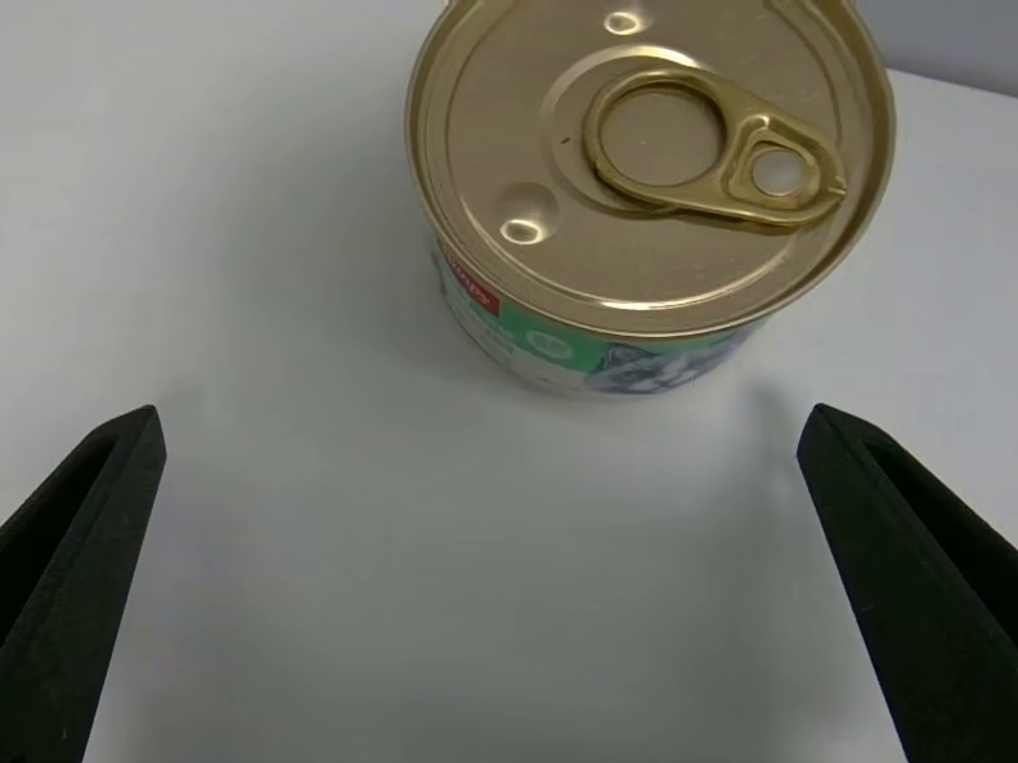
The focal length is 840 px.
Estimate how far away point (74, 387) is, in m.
0.165
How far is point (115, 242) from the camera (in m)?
0.171
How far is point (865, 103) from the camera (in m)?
0.113
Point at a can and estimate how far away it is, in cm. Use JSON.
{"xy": [649, 137], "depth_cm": 11.6}
